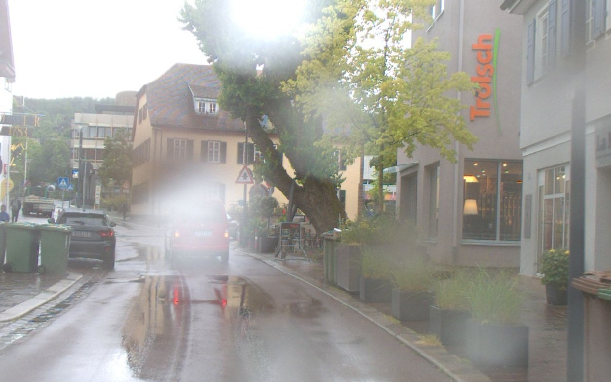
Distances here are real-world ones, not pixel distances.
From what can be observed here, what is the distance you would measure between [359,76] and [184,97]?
49.6 meters

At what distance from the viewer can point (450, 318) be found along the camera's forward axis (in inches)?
362

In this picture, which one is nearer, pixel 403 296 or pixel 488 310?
pixel 488 310

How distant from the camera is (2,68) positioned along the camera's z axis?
83.4 feet

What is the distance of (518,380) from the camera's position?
24.8ft

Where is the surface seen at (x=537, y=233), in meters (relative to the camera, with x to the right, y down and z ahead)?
(4.98, 0.87, 17.24)

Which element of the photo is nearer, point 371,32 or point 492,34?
point 371,32

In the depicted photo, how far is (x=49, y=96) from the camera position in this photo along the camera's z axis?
1853 inches

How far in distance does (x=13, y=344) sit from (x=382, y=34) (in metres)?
9.71

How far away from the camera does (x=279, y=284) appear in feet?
55.8

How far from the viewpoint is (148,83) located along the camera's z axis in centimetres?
6300

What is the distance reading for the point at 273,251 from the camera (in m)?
27.7

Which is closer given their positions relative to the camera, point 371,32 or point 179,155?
point 371,32

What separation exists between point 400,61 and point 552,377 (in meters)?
9.06

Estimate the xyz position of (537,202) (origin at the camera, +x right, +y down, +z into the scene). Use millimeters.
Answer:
(4987, 232, 17268)

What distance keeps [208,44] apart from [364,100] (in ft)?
40.0

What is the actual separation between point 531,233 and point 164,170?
45245mm

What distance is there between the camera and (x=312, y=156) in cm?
2401

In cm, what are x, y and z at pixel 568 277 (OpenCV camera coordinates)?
(442, 139, 1354)

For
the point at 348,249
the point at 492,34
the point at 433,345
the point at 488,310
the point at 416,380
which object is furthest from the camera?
the point at 492,34

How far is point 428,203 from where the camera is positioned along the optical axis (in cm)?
2683

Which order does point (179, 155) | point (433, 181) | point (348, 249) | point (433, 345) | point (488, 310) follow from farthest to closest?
point (179, 155) > point (433, 181) > point (348, 249) > point (433, 345) > point (488, 310)

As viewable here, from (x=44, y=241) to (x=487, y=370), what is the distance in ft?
41.3
